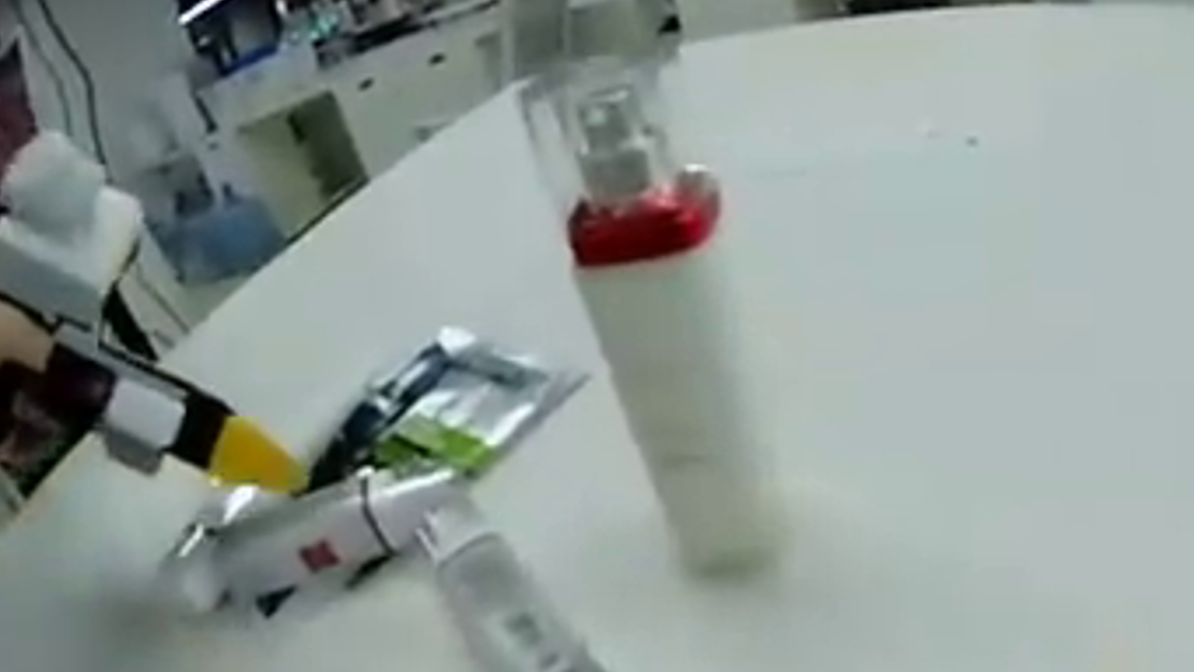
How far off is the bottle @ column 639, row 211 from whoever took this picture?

178 millimetres

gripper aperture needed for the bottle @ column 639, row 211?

36 millimetres

